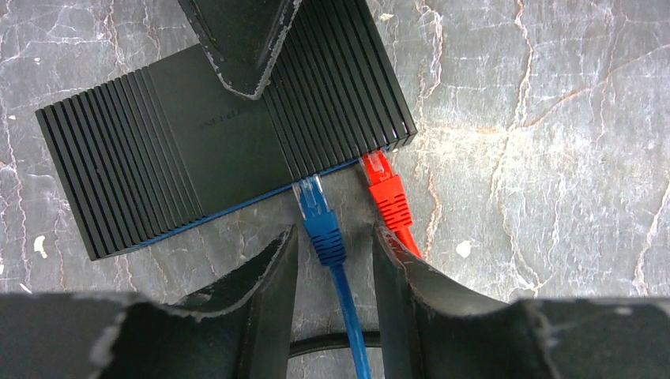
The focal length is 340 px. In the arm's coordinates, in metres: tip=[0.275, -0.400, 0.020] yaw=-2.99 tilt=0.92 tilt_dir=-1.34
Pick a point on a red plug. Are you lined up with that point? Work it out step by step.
Red plug: pixel (387, 191)
Where the gripper would land if lowered straight down: (335, 233)
Gap right in the picture ≈ 0.023 m
Gap up in the picture ≈ 0.018 m
Picture right, in the arm's axes = (cos(yaw), sin(yaw)) = (cos(-2.99), sin(-2.99)) = (-0.989, -0.151)
Picture up, in the arm's axes = (-sin(yaw), cos(yaw)) = (0.151, -0.989)
Move = gap right * picture right + gap up * picture up = 0.023 * (-0.989, -0.151) + 0.018 * (0.151, -0.989) = (-0.020, -0.021) m
Goal = tip + move = (0.275, -0.400) + (-0.020, -0.021) = (0.255, -0.421) m
Distance to move = sqrt((-0.020)^2 + (-0.021)^2) = 0.029 m
Lined up (within 0.02 m)? 0.029 >= 0.02, so no
